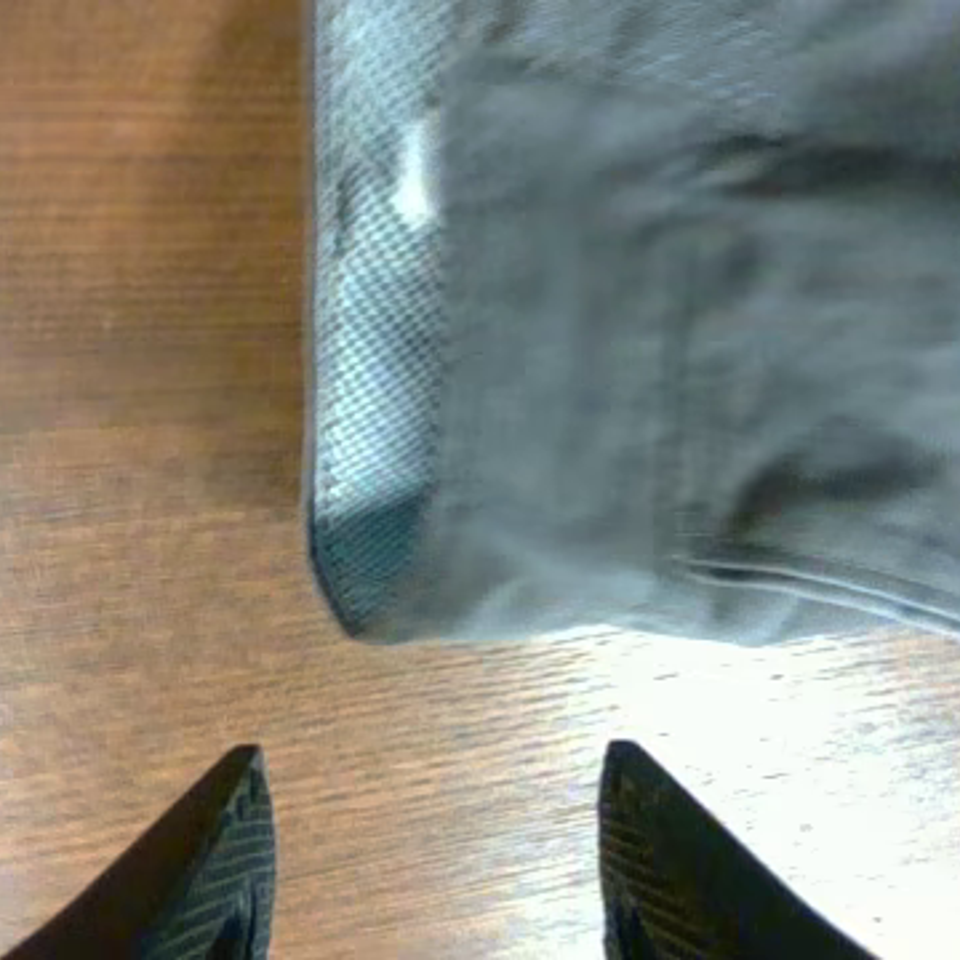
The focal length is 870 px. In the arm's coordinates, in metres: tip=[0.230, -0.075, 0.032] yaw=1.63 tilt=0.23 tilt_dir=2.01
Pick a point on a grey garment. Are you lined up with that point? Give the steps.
Grey garment: at (870, 324)
Where the gripper would land: (375, 593)
Offset right in the picture ≈ 0.080 m
Offset up in the picture ≈ 0.039 m
Picture right, in the arm's axes = (cos(yaw), sin(yaw)) = (cos(1.63), sin(1.63)) = (-0.059, 0.998)
Picture up, in the arm's axes = (-sin(yaw), cos(yaw)) = (-0.998, -0.059)
Move = offset right × picture right + offset up × picture up = 0.080 × (-0.059, 0.998) + 0.039 × (-0.998, -0.059) = (-0.044, 0.078) m
New position = tip + move = (0.230, -0.075) + (-0.044, 0.078) = (0.186, 0.003) m
Length of the move = √((-0.044)² + 0.078²) = 0.090 m
Lined up (within 0.02 m)? 0.090 ≥ 0.02, so no
